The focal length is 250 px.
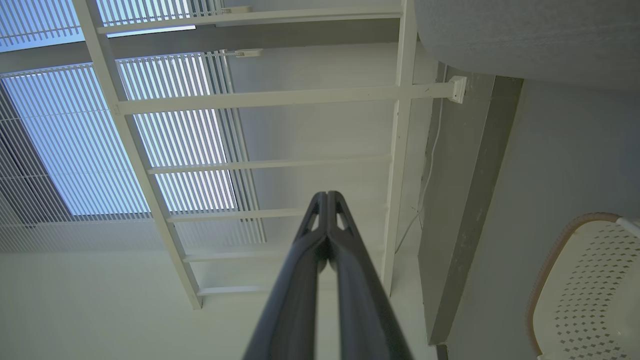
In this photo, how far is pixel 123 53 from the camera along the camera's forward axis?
2.309 ft

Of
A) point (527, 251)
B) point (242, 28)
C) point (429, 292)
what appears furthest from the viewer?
point (429, 292)

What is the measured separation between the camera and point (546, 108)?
455 mm

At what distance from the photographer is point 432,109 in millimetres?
735

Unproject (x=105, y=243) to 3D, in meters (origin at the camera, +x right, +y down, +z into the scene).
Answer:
(-1.033, 0.305, 1.143)

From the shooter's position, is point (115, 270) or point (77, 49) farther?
point (115, 270)

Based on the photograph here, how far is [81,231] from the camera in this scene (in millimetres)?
1100

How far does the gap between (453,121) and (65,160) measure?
1421 millimetres

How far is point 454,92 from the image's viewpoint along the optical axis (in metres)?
0.620

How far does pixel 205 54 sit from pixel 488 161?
0.857 m

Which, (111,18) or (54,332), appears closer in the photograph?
(111,18)

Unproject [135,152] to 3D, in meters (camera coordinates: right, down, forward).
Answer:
(-0.573, -0.086, 0.747)

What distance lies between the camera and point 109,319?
1.011 m

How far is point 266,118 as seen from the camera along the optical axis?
886mm

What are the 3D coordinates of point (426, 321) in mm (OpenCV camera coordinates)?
(461, 609, 1044)

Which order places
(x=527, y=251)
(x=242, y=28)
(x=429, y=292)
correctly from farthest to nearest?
1. (x=429, y=292)
2. (x=242, y=28)
3. (x=527, y=251)

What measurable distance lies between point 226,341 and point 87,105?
103.1 cm

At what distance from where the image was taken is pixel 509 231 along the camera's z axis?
22.86 inches

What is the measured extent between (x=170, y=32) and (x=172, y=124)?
0.284 meters

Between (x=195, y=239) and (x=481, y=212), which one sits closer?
(x=481, y=212)

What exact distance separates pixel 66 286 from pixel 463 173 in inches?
68.30

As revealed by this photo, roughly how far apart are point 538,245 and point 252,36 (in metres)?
0.899

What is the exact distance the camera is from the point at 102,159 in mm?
954
